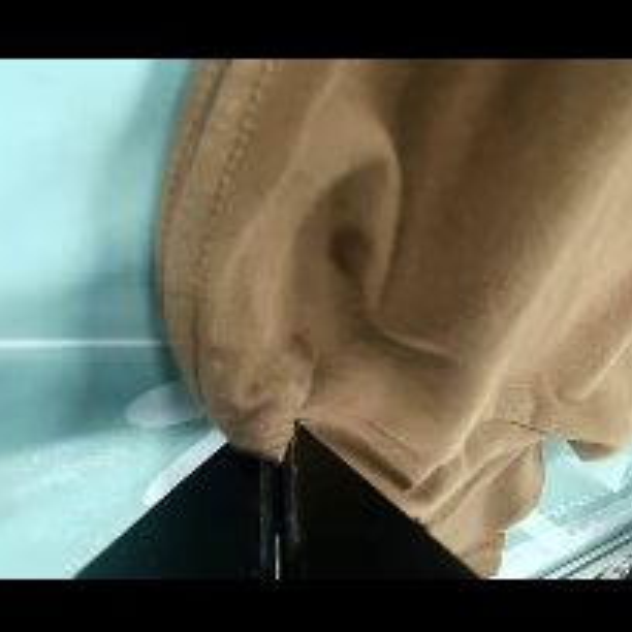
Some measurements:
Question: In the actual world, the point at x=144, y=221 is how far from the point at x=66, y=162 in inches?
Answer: Looks like 0.7 in.

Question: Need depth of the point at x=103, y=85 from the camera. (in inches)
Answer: 4.2 in from the camera.

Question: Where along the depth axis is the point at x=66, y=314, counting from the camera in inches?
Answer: Around 4.9 in.

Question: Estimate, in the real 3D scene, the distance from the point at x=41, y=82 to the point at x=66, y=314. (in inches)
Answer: That's roughly 1.5 in.

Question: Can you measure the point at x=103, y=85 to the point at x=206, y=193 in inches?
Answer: About 1.0 in apart.

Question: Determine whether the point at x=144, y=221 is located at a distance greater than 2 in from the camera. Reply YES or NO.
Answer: YES

